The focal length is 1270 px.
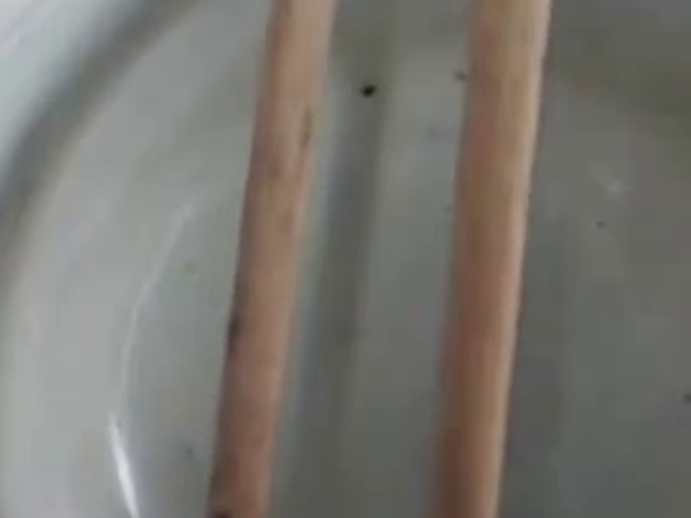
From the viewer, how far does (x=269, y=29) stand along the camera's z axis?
6.00 inches

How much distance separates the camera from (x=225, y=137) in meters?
0.165

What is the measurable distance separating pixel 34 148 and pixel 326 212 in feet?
0.165

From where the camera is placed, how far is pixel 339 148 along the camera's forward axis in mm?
172

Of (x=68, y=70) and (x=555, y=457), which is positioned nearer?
(x=68, y=70)

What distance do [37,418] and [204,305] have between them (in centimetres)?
2.8

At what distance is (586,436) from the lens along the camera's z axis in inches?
6.99

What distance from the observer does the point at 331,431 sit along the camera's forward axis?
17.7 cm

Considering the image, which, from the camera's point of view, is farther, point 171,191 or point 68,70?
point 171,191

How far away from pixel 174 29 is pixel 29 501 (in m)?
0.061

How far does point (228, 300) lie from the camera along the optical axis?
172 mm

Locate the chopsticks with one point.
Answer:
[246, 411]

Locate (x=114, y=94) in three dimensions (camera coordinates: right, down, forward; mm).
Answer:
(-26, -18, 141)

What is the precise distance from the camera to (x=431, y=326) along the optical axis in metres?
0.175

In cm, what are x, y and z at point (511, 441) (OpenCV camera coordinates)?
(2.3, 2.5, 17.7)

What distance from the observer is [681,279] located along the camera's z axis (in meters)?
0.175

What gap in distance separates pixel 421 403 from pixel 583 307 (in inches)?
1.00

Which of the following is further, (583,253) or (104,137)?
(583,253)
